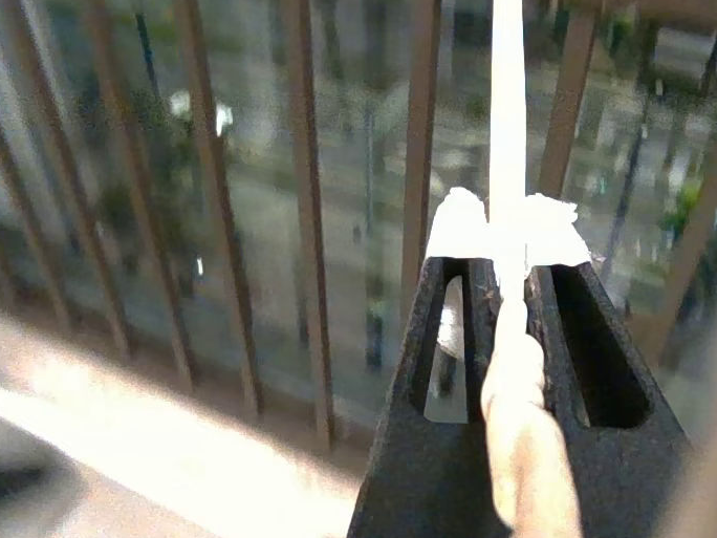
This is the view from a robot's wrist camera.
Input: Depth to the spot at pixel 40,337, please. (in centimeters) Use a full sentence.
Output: The camera sees the spot at pixel 40,337 at a depth of 123.2 cm.
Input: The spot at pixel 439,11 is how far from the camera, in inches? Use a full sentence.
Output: In this image, the depth of the spot at pixel 439,11 is roughly 20.4 in.
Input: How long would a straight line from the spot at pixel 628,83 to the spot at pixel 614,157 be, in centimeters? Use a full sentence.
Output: A string stretched from the spot at pixel 628,83 to the spot at pixel 614,157 would measure 6.5 cm.
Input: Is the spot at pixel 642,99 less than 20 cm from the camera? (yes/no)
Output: No.
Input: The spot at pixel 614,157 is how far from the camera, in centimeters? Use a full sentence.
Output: The range from the camera to the spot at pixel 614,157 is 51.3 cm.
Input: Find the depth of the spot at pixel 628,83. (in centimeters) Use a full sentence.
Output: From the viewpoint of this photo, the spot at pixel 628,83 is 47.0 cm away.
